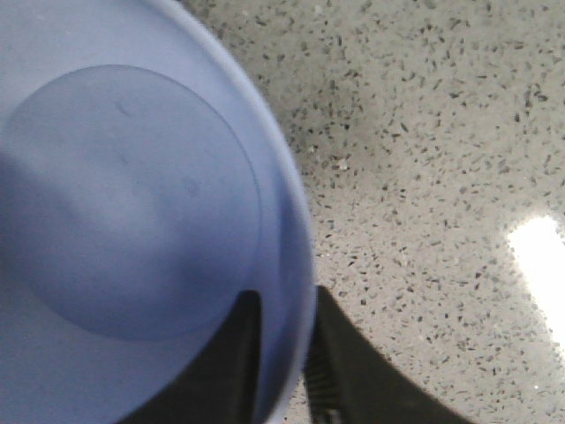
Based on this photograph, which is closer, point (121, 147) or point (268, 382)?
point (268, 382)

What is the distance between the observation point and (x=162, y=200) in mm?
167

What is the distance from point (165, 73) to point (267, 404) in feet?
0.36

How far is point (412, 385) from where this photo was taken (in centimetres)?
7.1

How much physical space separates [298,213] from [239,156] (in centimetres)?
5.8

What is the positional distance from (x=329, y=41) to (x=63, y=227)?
0.12m

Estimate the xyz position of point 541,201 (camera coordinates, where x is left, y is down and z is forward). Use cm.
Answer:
(-9.4, 0.0, 16.1)

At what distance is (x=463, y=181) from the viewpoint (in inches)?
6.40

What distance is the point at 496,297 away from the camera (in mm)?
170

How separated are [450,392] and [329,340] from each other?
0.12 meters

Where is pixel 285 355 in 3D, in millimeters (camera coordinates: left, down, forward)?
(0, 36, 104)

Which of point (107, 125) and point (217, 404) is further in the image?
point (107, 125)

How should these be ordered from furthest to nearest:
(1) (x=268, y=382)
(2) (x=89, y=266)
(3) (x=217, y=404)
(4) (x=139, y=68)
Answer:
(2) (x=89, y=266) → (4) (x=139, y=68) → (1) (x=268, y=382) → (3) (x=217, y=404)

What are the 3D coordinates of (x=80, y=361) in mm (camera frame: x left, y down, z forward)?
(78, 60, 165)

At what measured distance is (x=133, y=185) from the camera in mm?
167

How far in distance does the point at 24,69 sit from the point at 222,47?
6.8 cm

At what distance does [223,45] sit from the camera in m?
0.16

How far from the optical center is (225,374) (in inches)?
2.93

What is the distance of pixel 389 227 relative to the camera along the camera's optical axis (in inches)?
6.68

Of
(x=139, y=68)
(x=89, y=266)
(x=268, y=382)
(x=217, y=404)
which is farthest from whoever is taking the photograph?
(x=89, y=266)

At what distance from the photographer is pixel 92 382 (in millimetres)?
160

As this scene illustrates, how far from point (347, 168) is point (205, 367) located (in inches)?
4.21

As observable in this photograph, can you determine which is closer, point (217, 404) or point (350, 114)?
point (217, 404)
